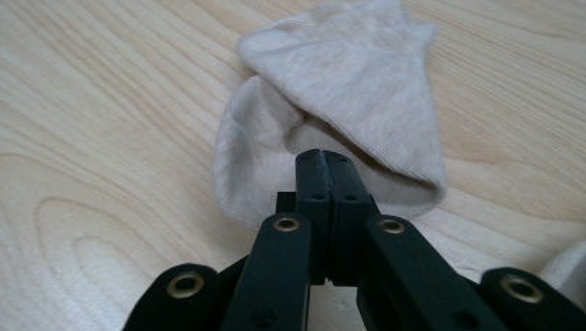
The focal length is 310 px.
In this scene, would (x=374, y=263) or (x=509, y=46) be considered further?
(x=509, y=46)

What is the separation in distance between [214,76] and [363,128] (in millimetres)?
78

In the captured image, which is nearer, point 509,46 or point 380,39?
point 380,39

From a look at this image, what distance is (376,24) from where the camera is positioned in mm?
137

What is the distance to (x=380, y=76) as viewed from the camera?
0.111m

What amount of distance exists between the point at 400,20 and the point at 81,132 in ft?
0.479

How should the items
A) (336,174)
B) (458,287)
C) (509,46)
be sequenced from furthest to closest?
1. (509,46)
2. (336,174)
3. (458,287)

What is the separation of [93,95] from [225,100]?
0.056 meters

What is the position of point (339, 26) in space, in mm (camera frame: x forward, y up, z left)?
(136, 62, -21)

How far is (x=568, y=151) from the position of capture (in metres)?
0.130

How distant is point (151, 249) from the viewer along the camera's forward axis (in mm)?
103

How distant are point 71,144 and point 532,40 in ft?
0.745

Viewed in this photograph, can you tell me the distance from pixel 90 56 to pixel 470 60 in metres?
0.183

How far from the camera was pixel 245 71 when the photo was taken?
140 millimetres

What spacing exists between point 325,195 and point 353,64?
0.061 meters

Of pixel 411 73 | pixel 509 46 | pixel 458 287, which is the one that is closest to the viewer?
pixel 458 287

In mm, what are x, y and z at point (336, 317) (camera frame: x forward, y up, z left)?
(95, -47, -14)

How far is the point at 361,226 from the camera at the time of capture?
7.3cm

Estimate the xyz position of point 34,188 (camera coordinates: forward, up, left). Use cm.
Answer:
(11.1, -0.8, 9.3)

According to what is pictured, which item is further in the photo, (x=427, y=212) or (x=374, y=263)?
(x=427, y=212)

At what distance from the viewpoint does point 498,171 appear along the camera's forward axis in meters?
0.123

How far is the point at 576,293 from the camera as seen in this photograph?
0.093m

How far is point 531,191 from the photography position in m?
0.120
